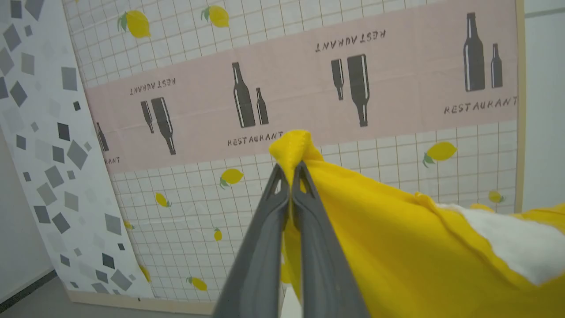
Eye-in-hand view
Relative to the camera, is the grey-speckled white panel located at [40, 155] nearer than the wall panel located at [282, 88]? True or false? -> false
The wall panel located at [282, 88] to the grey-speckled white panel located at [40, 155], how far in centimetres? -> ~99.8cm
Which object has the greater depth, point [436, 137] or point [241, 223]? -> point [241, 223]
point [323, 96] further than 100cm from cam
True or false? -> false
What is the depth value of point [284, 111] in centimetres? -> ~61.4cm
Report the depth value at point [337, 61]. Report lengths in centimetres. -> ~56.6cm
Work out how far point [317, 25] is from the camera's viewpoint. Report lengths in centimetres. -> ~55.6cm
